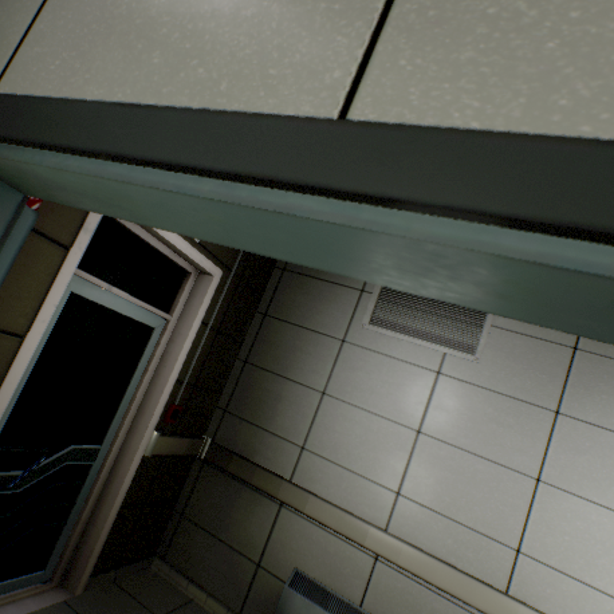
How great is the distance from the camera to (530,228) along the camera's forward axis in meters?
0.45

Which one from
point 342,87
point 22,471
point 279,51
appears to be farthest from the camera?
point 22,471

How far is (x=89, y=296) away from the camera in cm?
250

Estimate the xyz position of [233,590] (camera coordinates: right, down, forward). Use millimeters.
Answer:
(-604, 2285, 3435)

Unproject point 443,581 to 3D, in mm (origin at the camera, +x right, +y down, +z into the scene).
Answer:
(912, 1874, 3049)

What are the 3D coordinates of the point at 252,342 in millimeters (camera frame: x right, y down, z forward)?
(-537, 337, 4071)

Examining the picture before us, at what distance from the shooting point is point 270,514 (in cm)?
354

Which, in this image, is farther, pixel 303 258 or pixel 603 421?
pixel 603 421

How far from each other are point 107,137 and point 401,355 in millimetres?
3233

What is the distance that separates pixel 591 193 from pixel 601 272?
3.0 inches

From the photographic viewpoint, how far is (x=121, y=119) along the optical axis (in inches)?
26.8

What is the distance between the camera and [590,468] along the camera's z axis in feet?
10.1

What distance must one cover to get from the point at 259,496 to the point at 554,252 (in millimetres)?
3628

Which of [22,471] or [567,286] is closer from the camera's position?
[567,286]

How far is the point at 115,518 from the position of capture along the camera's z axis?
10.1 feet

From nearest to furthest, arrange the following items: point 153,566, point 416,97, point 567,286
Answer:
point 567,286 < point 416,97 < point 153,566

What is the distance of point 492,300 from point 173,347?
295cm

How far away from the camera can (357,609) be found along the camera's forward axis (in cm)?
314

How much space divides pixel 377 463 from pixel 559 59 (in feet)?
10.9

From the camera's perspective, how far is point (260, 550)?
3473 mm

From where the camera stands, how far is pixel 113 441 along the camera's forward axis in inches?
119

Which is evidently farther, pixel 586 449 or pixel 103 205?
pixel 586 449

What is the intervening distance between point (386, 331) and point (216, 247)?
1.59 metres
